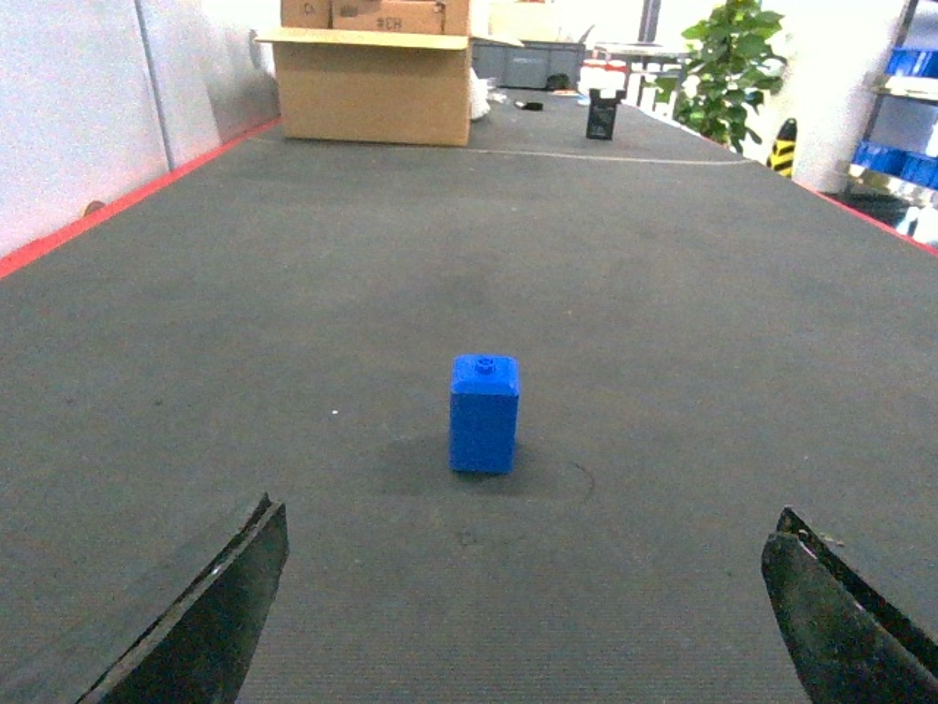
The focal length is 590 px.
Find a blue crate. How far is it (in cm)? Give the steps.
Position in the image: (487, 380)
Endpoints: (485, 355), (485, 473)
Apparent span = 473 - 355 = 118 px
Real span ≈ 8.2 cm
Depth = focal length * real span / apparent span = 590 * 8.2 / 118 = 41.0 cm
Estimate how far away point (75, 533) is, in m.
0.355
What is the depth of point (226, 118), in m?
1.393
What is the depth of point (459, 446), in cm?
40.4
